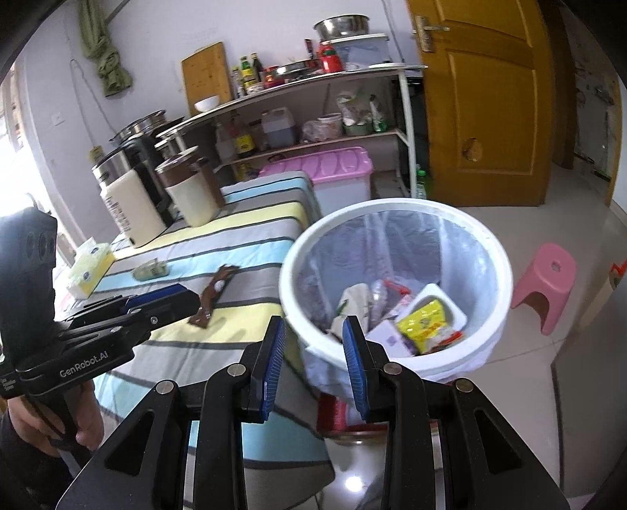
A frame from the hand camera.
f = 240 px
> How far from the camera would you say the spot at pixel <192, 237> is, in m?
The spot at pixel <192, 237> appears at a camera distance of 0.389 meters.
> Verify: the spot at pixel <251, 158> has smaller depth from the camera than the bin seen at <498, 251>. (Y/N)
N
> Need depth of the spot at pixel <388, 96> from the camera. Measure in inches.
The distance between the lens and the spot at pixel <388, 96> is 40.0 inches.
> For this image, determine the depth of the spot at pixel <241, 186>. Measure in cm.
From the lens, the spot at pixel <241, 186> is about 50.3 centimeters away.
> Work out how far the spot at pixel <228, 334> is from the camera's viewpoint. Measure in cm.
The distance between the lens and the spot at pixel <228, 334> is 21.7 centimeters.
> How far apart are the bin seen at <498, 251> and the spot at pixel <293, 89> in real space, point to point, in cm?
The estimated distance from the spot at pixel <293, 89> to the bin seen at <498, 251> is 97.4 centimeters.
